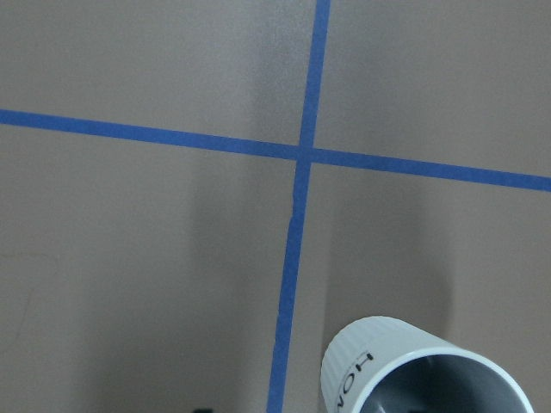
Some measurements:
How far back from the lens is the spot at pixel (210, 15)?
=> 278 mm
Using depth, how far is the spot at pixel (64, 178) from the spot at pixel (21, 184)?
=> 29 mm
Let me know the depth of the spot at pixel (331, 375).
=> 219 mm
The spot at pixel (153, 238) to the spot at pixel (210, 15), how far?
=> 159 mm
